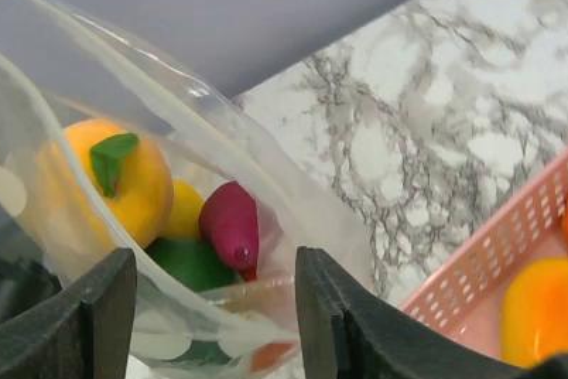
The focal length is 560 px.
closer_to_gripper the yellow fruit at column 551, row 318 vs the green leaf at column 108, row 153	green leaf
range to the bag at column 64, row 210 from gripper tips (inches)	4.1
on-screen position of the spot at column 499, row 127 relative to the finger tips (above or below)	above
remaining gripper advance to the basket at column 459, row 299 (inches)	5.0
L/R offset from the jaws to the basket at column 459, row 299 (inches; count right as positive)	+7.1
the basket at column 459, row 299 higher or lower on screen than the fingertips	lower
